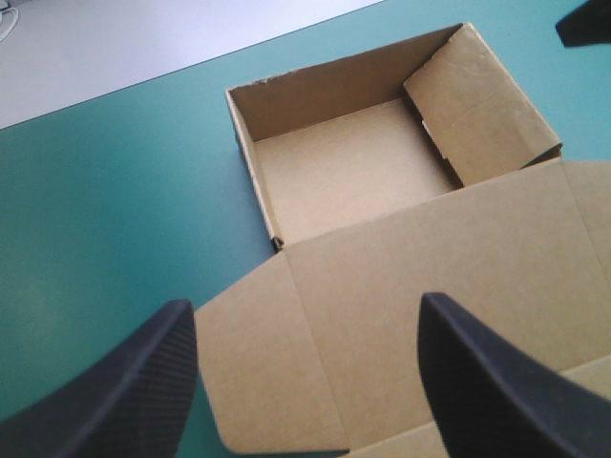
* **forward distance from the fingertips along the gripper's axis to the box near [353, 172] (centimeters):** 39.0
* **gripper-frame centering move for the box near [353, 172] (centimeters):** right by 5.8, then down by 7.6
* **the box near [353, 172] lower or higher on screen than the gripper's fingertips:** higher
